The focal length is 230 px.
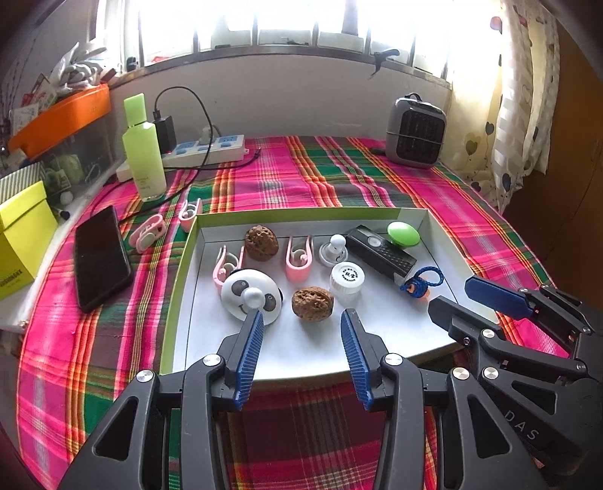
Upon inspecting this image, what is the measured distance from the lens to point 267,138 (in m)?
0.44

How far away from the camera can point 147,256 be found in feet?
0.67

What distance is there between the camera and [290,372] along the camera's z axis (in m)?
0.14

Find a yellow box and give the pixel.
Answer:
(23, 234)

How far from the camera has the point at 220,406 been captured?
64 mm

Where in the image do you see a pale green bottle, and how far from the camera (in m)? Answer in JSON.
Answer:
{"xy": [143, 147], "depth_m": 0.224}

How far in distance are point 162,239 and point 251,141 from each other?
11.92 inches

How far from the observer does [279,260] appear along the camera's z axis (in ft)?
0.68

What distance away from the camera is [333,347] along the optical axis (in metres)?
0.16

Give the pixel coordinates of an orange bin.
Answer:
[60, 117]

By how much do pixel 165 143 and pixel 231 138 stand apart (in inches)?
4.84

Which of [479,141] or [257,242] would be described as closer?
[257,242]

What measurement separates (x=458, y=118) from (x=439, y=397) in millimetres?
765

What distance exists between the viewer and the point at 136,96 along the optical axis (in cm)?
17.9

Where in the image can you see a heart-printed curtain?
(524,98)

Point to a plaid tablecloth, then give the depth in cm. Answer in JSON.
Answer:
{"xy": [302, 177], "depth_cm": 32.2}

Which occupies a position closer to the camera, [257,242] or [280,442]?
[280,442]

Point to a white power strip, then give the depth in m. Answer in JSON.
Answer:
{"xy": [214, 150], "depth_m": 0.339}

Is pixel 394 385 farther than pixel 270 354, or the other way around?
pixel 270 354

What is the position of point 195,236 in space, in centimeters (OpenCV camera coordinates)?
(-9.4, -1.7, 19.0)

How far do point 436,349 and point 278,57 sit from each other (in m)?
0.59

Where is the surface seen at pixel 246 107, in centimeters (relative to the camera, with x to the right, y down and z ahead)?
(-12.9, -35.0, 45.5)

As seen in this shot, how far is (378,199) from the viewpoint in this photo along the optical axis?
294 mm
